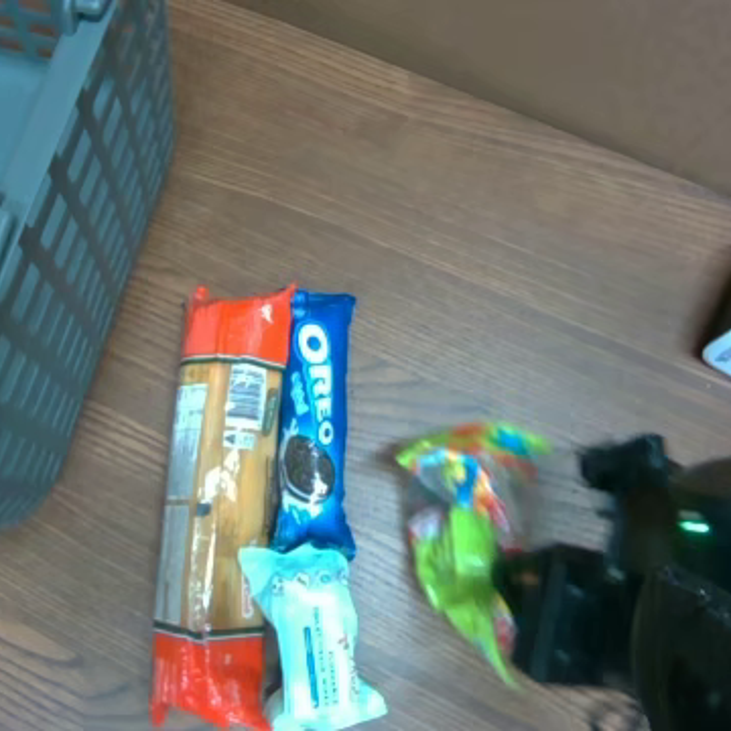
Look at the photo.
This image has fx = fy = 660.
Input: Which way should the gripper move sideways to bump into the orange cracker pack at (208, 673), right or left, from the camera's view?
Output: left
Input: To remove the orange cracker pack at (208, 673) from the shot by discarding one half, right or left, which half goes?
Output: left
